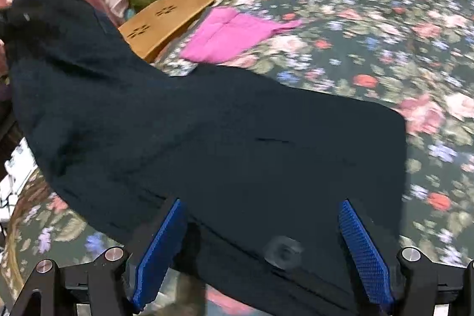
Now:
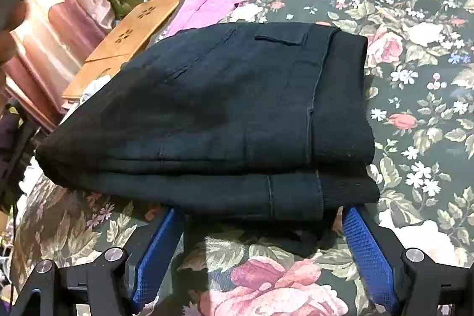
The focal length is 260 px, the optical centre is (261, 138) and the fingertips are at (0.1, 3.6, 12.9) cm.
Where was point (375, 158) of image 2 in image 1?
[411, 234]
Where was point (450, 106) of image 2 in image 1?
out of view
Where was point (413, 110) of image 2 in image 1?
[449, 190]
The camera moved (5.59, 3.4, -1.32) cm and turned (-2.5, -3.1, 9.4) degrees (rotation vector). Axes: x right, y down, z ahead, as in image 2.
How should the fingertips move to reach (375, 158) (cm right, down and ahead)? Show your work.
Same point in image 1: (411, 234)
Lens distortion: too large to triangulate
Depth ≈ 16.8 cm
Right of the camera ≈ 8.0 cm
Down from the camera ≈ 1.4 cm
Offset = (right, down, depth) − fingertips = (8.0, 1.4, 16.8) − (0.1, 3.6, 12.9) = (7.9, -2.2, 3.9) cm
Between the fingers? no
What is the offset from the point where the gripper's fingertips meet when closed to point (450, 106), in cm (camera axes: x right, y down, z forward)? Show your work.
Same point in image 1: out of view, so can't triangulate
Depth ≈ 17.3 cm
Right of the camera ≈ 15.7 cm
Down from the camera ≈ -2.7 cm
Offset = (right, down, depth) − fingertips = (15.7, -2.7, 17.3) − (0.1, 3.6, 12.9) = (15.6, -6.3, 4.4) cm
Between the fingers? no
